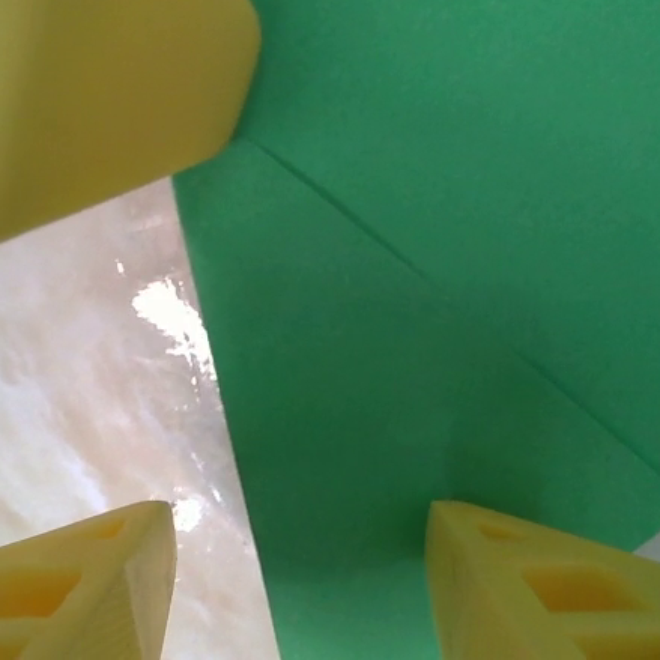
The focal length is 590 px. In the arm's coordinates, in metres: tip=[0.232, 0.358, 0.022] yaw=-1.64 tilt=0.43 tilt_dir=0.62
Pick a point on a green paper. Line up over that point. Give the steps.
Green paper: at (373, 405)
Going straight down, the gripper lands at: (319, 497)
Gap right in the image ≈ 0.009 m
Gap up in the image ≈ 0.018 m
Image right, in the arm's axes = (cos(yaw), sin(yaw)) = (cos(-1.64), sin(-1.64)) = (-0.069, -0.998)
Image up, in the arm's axes = (-sin(yaw), cos(yaw)) = (0.998, -0.069)
Move = gap right × image right + gap up × image up = 0.009 × (-0.069, -0.998) + 0.018 × (0.998, -0.069) = (0.017, -0.010) m
New position = tip + move = (0.232, 0.358) + (0.017, -0.010) = (0.249, 0.348) m
Length of the move = √(0.017² + (-0.010)²) = 0.01972 m
Lined up to begin with (within 0.02 m)? 0.01972 < 0.02, so yes
